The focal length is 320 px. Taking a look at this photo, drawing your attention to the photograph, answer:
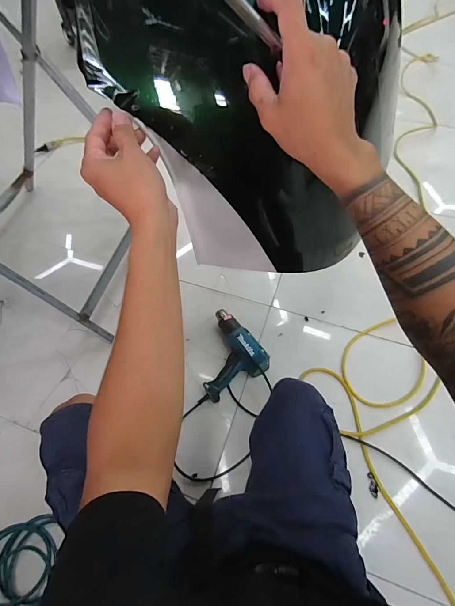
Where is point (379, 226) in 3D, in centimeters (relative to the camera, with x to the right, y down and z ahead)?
(12.1, -6.1, 26.2)

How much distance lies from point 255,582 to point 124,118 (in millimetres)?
572

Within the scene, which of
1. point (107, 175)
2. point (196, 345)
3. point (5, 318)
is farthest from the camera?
point (5, 318)

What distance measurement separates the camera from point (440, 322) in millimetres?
248

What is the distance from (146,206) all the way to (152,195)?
0.040 ft

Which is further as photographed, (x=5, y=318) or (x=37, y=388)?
(x=5, y=318)

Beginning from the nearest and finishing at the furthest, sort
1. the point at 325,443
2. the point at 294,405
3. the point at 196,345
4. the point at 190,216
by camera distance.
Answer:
the point at 190,216 < the point at 325,443 < the point at 294,405 < the point at 196,345

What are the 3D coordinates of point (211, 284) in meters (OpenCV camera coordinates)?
(-0.057, -0.065, 1.129)

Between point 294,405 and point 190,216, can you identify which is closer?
point 190,216

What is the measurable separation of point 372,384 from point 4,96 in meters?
1.173

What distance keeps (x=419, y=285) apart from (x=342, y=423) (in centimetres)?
73.5

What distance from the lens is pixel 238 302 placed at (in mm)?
1053

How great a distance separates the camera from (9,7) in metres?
0.878

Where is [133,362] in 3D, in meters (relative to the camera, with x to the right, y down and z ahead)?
(-0.080, 0.051, 0.270)

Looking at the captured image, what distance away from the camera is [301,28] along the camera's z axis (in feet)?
0.804

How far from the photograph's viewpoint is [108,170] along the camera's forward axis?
0.291 m

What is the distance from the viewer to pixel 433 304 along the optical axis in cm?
25.0

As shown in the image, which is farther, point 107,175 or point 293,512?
point 293,512

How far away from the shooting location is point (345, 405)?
2.942ft

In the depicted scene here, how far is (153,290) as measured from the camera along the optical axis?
28.7 cm

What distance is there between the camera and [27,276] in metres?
1.033

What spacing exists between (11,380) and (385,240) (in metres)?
1.131

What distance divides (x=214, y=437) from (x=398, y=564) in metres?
0.503
